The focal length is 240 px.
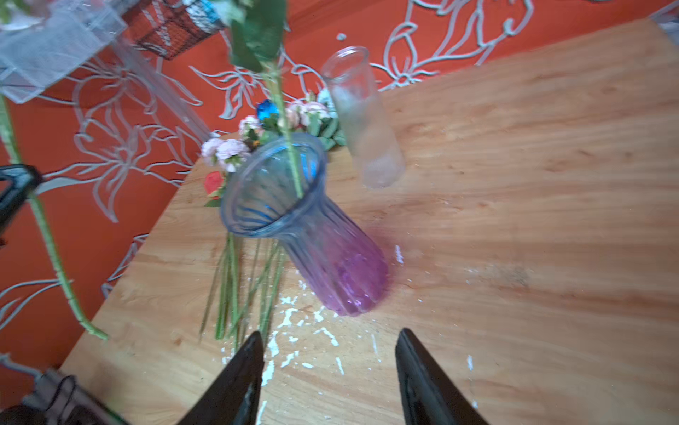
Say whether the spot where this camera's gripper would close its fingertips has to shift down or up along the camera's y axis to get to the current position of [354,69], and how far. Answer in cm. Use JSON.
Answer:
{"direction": "up", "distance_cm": 20.6}

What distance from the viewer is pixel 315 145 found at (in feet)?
0.64

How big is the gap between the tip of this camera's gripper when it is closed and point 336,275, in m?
0.16

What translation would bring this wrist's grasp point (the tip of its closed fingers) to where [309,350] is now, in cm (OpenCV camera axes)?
(-2.9, 13.7, 23.3)

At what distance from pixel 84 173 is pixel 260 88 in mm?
513

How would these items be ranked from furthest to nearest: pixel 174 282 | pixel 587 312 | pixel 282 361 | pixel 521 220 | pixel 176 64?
pixel 176 64, pixel 174 282, pixel 282 361, pixel 521 220, pixel 587 312

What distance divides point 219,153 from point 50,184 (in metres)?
0.41

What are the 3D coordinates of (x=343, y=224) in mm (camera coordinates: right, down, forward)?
(12, 18, 246)

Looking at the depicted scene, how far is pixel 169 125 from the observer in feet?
2.70

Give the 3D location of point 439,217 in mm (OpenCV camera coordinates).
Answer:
(161, 17, 354)

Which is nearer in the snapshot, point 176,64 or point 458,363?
point 458,363

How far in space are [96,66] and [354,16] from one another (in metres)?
0.71

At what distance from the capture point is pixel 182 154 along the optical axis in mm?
857

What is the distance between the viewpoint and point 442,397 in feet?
0.20

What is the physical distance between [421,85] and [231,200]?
51.6 cm

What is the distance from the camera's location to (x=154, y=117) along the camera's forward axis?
2.563 feet

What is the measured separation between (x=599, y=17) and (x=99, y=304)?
125.9 cm

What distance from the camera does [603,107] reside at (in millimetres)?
340

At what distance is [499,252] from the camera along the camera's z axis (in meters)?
0.30

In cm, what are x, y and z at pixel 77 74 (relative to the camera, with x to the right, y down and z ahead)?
(-66.6, -32.0, 62.2)

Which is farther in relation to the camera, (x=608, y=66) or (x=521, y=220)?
(x=608, y=66)

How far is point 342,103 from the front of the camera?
0.33 metres

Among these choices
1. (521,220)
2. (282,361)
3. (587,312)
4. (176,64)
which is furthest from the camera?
(176,64)

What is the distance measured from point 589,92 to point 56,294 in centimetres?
114.0

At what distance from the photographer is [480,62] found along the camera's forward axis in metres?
0.52

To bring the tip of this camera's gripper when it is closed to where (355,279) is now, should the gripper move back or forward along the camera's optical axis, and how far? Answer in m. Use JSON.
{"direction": "forward", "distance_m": 0.179}

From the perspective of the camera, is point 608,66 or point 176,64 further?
point 176,64
